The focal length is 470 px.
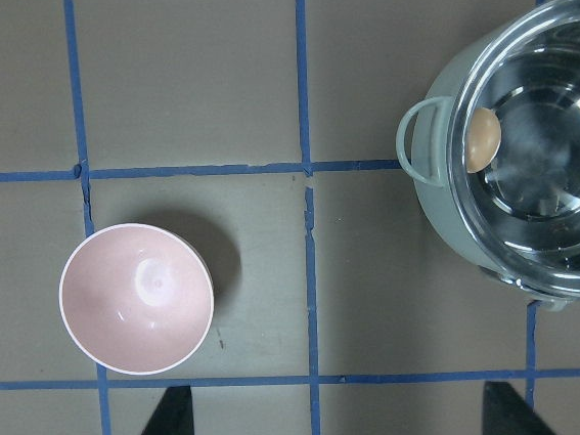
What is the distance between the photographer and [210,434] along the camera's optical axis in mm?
541

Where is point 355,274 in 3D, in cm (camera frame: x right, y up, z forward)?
(7.2, -6.3, 51.6)

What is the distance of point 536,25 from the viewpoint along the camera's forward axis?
14.24 inches

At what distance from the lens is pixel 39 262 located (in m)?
0.527

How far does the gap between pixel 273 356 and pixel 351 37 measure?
1.158 feet

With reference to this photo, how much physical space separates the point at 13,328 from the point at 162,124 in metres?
0.285

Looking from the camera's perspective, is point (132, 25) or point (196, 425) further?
point (196, 425)

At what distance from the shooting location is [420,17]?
0.486m

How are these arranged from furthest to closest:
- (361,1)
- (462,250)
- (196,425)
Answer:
(196,425) > (361,1) > (462,250)

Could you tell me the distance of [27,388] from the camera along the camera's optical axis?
21.35 inches

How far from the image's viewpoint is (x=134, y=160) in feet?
1.678

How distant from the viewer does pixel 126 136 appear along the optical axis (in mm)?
509

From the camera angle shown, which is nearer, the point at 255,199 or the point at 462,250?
the point at 462,250

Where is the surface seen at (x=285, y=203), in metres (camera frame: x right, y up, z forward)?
(-0.004, 0.015, 0.511)

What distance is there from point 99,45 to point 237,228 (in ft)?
0.782

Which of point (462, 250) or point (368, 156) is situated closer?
point (462, 250)

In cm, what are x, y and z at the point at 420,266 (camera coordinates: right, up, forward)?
(14.2, -5.3, 51.3)

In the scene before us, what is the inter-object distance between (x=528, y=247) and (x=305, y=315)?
23.9 centimetres

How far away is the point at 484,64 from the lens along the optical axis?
1.190 feet

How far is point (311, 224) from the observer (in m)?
0.512

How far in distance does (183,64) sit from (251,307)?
268 mm

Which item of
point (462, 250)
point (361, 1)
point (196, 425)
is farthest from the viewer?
point (196, 425)

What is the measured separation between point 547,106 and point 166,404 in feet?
1.505
